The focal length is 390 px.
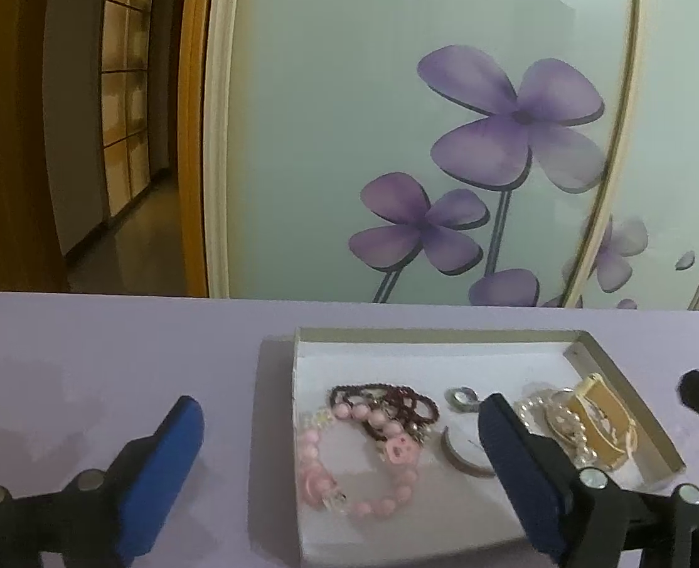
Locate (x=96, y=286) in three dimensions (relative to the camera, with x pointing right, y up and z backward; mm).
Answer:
(-1341, 0, -1728)

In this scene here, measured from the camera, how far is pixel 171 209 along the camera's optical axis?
8.994 ft

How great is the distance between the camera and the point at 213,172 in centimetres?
59.5

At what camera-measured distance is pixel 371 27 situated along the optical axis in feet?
1.713

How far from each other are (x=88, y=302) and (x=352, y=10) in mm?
558

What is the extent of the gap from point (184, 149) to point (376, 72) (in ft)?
1.104

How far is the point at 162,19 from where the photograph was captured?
247.5 centimetres

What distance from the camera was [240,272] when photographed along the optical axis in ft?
2.358

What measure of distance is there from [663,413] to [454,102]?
56.7cm

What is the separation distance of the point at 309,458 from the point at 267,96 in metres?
0.547

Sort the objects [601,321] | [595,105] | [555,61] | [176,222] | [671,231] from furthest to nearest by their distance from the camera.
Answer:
1. [176,222]
2. [671,231]
3. [595,105]
4. [555,61]
5. [601,321]

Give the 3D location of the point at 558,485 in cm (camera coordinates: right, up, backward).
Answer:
(4.7, -4.4, -6.8)

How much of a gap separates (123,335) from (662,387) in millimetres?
559

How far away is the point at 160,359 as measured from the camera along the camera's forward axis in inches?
11.15

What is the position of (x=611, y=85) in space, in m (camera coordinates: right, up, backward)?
(0.553, 0.426, -0.593)

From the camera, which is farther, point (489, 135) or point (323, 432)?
point (489, 135)

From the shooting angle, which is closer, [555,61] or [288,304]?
[288,304]

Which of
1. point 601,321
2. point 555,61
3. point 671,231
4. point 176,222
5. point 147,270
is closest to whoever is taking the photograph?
point 601,321

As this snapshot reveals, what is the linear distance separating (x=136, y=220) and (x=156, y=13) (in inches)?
72.12

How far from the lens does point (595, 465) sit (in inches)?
8.99

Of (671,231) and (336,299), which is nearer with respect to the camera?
(336,299)

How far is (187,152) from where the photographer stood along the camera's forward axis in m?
0.562

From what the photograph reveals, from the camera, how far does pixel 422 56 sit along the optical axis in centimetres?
55.6
